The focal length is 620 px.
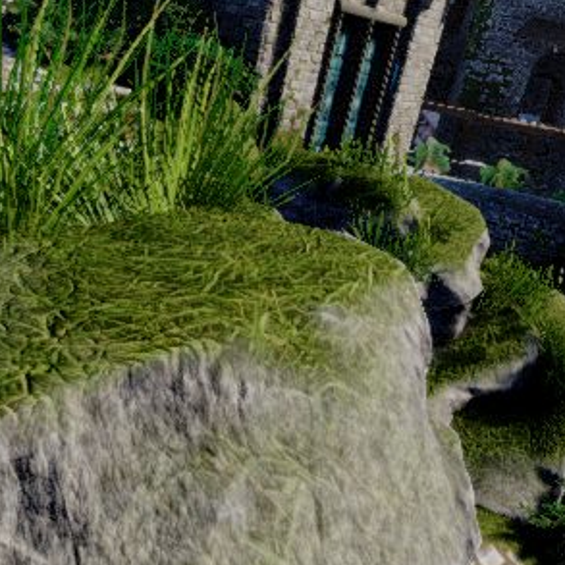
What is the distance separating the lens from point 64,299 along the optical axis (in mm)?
1452

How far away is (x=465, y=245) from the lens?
908 cm

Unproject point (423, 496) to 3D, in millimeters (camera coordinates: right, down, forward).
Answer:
(387, 601, 1781)

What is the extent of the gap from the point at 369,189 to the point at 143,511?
27.5 feet

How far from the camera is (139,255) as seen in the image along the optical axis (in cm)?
183

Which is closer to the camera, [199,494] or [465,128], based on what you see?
[199,494]

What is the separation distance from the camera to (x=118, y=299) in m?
1.51

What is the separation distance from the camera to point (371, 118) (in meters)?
14.6

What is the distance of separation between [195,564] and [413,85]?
15.0 metres

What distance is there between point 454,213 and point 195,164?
7.78 metres

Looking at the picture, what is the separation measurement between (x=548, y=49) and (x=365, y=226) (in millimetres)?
34649

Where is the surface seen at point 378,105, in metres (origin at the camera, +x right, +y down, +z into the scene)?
(2.16, -4.11, 14.46)

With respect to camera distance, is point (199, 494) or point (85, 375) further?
point (199, 494)

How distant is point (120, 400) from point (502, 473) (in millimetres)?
7774

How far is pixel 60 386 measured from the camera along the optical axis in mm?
1142

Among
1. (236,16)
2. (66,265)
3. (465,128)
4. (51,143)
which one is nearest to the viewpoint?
(66,265)

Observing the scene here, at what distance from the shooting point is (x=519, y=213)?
64.2 feet

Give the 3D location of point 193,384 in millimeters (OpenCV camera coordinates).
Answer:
(-202, 226, 1357)

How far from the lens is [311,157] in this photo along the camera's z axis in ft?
38.8

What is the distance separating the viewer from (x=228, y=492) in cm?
133

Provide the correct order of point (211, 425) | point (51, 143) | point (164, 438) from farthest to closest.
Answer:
1. point (51, 143)
2. point (211, 425)
3. point (164, 438)

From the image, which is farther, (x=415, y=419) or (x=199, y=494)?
(x=415, y=419)

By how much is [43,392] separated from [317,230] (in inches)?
58.8
